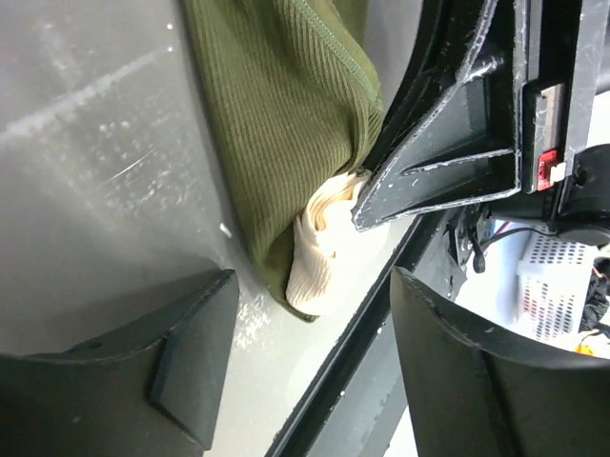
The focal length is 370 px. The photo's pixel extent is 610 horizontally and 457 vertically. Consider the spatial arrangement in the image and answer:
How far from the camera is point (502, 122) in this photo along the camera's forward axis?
0.158 metres

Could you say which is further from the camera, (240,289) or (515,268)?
(515,268)

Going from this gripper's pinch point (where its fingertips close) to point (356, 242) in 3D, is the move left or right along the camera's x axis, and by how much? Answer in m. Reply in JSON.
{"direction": "right", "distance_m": 0.022}

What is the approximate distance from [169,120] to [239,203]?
3.9 centimetres

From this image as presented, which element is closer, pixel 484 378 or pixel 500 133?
pixel 484 378

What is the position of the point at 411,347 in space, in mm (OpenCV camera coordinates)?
(32, 37, 116)

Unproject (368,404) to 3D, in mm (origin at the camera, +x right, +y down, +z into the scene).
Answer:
(44, 131, 277)

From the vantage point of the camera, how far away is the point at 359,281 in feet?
0.788

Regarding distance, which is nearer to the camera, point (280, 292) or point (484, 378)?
point (484, 378)

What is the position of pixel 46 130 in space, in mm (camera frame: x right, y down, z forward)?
(-67, -25, 94)

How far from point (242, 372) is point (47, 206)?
0.356 ft

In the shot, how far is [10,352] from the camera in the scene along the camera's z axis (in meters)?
0.097

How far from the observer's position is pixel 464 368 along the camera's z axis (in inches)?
2.91

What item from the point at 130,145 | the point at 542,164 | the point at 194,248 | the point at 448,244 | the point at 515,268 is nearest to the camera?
the point at 130,145

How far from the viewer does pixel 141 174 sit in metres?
0.116

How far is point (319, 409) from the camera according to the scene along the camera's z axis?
0.782 ft

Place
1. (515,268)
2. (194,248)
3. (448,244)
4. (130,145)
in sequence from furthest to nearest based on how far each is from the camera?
(515,268) > (448,244) > (194,248) > (130,145)

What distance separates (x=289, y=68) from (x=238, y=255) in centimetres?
7.5

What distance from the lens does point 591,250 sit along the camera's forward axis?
0.627m

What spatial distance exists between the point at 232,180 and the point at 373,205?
74mm

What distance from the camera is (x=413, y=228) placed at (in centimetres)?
30.9

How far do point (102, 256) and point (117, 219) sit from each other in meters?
0.012

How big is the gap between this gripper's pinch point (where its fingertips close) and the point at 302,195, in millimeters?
33

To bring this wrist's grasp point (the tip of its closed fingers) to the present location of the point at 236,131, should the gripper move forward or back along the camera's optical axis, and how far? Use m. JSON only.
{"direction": "back", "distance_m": 0.018}

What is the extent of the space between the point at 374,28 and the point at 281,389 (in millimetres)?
200

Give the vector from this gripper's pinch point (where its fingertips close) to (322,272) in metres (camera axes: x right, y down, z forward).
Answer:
(0.004, -0.001, 0.008)

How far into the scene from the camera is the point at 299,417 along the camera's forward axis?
225 mm
